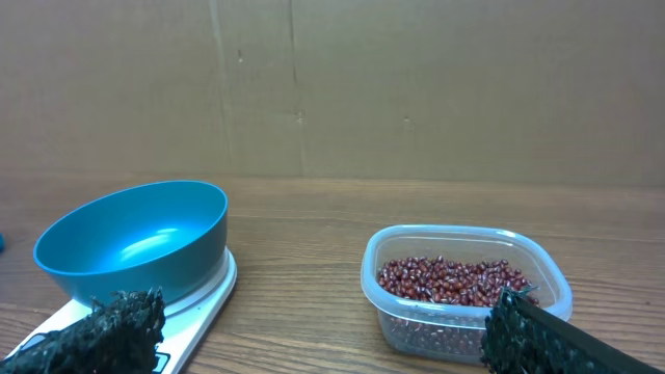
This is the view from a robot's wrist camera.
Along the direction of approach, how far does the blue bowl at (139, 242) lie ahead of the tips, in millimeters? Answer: 250 millimeters
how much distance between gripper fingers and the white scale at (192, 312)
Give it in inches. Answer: 10.6 inches
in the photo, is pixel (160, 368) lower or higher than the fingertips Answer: lower
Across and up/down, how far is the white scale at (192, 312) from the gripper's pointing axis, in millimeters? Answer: left: 130 millimeters, down: 169 millimeters
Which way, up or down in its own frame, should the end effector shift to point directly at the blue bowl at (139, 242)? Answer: down
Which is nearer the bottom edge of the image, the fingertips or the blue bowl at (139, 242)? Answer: the fingertips
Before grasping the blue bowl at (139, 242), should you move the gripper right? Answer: no
